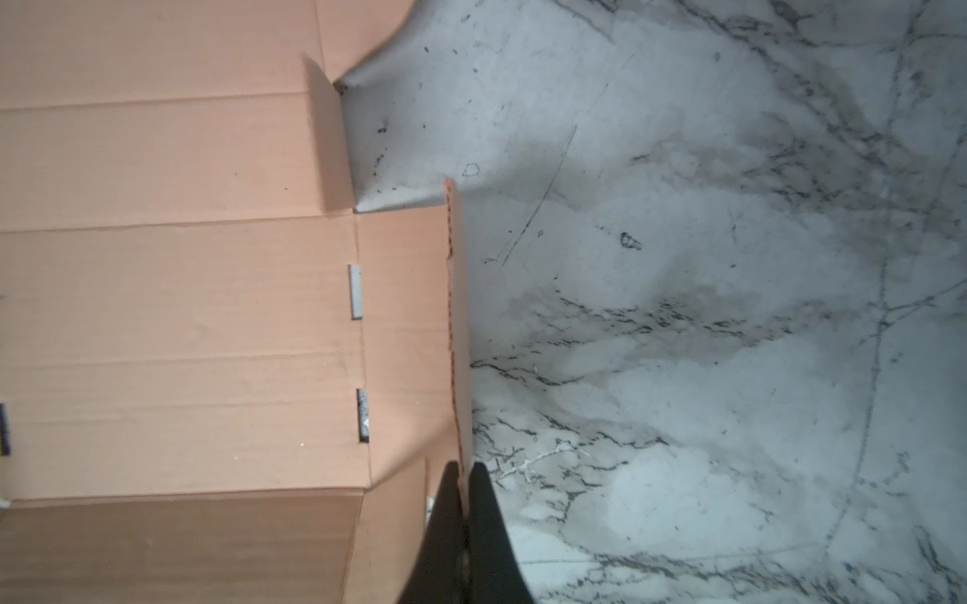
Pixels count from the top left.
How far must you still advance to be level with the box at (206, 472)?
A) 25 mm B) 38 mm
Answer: A
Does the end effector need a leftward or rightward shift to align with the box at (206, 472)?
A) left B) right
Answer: A
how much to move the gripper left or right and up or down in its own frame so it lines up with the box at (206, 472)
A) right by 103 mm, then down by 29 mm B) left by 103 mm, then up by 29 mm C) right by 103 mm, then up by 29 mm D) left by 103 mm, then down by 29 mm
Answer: D
